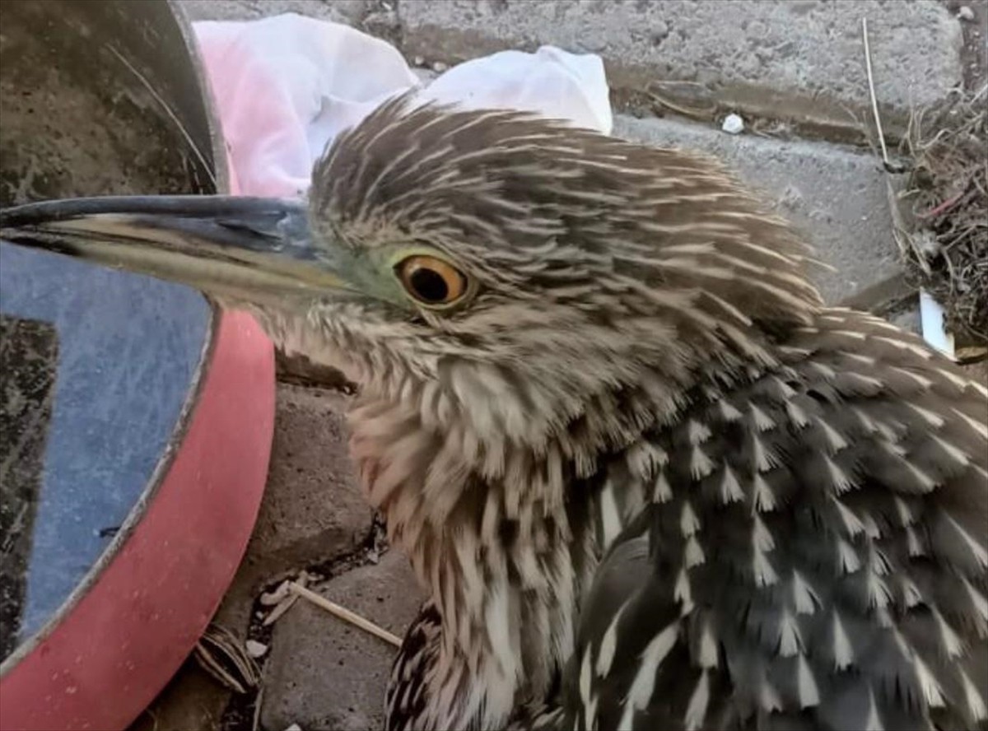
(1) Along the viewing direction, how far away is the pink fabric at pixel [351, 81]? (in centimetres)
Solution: roughly 76.1 cm
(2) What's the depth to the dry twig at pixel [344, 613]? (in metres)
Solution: roughly 0.704 m
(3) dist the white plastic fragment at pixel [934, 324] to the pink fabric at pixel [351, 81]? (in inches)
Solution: roughly 7.7 in
